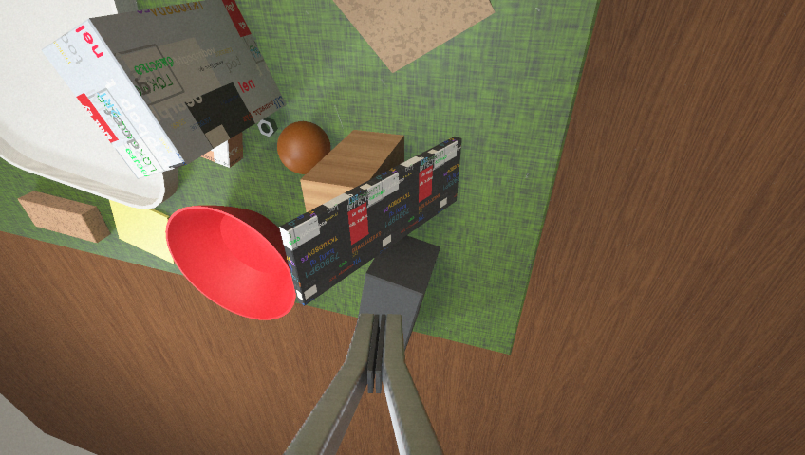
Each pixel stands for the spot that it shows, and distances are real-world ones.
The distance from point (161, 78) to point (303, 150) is 9cm.
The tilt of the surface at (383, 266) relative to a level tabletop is 90 deg.
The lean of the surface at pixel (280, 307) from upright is 29 deg.
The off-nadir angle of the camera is 39 deg.
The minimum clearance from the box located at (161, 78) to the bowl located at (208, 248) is 7cm.
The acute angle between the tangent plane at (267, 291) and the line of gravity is 36 deg.
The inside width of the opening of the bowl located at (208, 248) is 14cm.
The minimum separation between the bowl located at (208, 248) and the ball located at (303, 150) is 7cm.
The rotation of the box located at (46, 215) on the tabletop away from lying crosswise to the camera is 2 deg.
